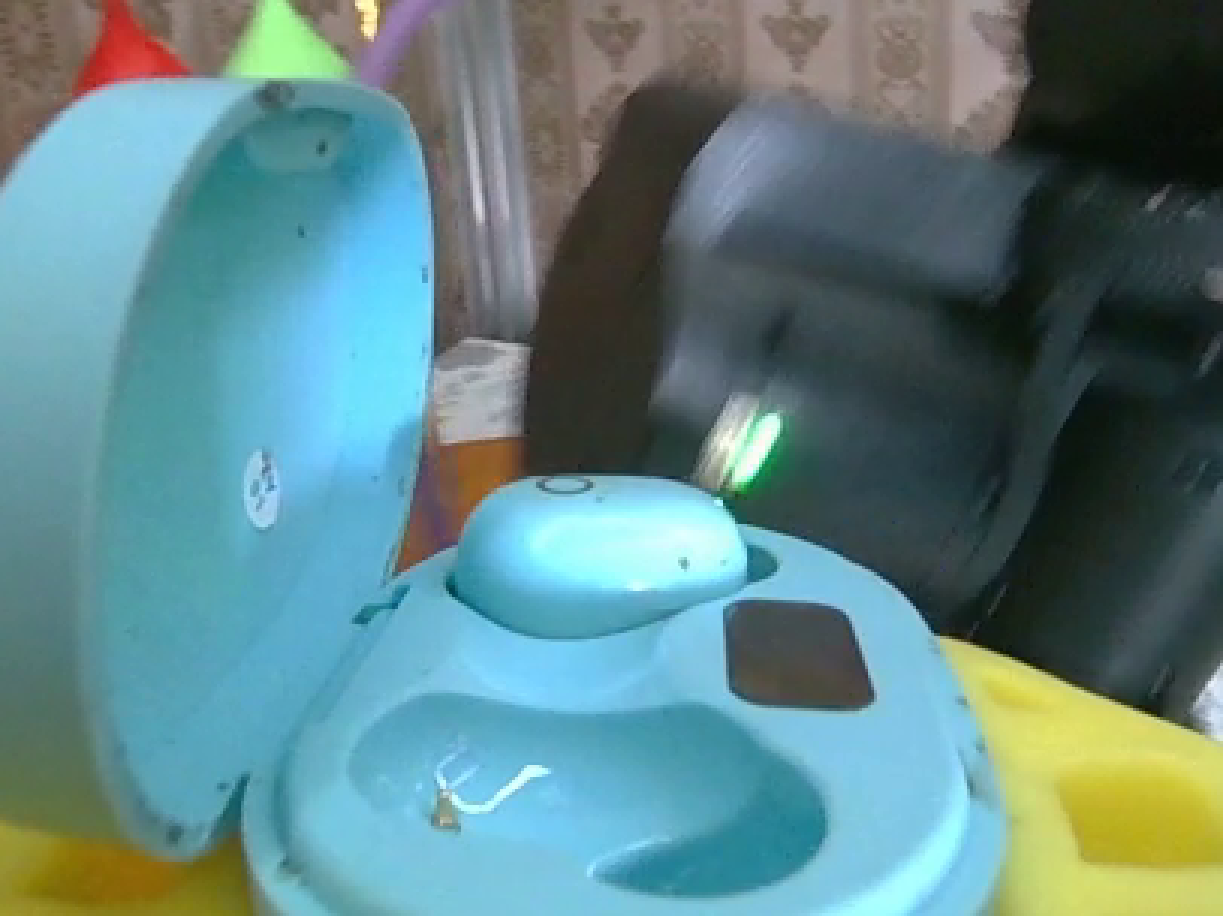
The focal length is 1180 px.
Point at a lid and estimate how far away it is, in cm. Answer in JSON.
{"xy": [164, 456], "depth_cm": 6.3}
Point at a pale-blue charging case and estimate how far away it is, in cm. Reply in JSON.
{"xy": [170, 646], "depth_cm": 6.2}
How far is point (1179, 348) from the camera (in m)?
0.17
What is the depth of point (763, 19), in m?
0.80
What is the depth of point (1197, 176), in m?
0.17
